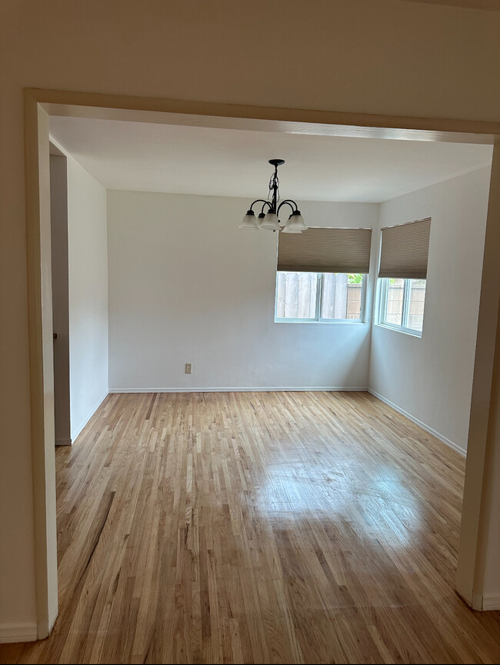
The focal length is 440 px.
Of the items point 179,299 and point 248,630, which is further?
point 179,299

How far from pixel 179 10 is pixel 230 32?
204 mm

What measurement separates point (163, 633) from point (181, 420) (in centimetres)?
283

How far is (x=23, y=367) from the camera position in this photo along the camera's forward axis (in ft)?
5.75

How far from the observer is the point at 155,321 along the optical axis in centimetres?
560

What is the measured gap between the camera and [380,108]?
1812mm

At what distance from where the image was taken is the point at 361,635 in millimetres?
1905

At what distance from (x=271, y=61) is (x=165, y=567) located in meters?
2.44

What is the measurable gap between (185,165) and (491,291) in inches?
115

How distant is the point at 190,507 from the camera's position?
9.55ft

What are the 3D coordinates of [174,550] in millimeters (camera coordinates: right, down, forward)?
(-424, 1217, 2453)

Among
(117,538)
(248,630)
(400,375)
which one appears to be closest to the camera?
(248,630)

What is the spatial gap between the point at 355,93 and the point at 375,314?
438 cm

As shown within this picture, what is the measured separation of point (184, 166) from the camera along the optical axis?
4000mm

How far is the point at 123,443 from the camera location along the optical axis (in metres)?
4.02

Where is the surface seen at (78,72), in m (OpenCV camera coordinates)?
(-0.65, -0.98, 1.65)

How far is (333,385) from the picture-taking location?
19.8ft

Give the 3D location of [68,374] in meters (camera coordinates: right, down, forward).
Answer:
(-1.61, 0.37, 3.89)

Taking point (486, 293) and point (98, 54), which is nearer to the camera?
point (98, 54)

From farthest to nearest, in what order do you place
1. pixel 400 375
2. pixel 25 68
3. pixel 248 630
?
pixel 400 375
pixel 248 630
pixel 25 68

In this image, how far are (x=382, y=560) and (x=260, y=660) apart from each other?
0.95m

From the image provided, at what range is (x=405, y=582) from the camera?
225 cm

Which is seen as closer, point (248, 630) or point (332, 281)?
point (248, 630)
